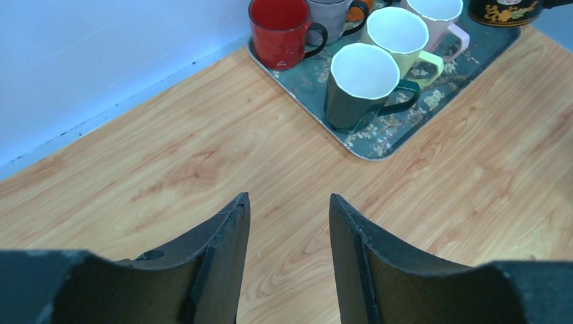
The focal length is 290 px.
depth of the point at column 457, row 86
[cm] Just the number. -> 49.2
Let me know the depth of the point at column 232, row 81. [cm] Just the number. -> 47.3
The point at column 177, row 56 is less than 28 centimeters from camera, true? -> Nope.
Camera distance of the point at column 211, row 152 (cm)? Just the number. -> 42.0
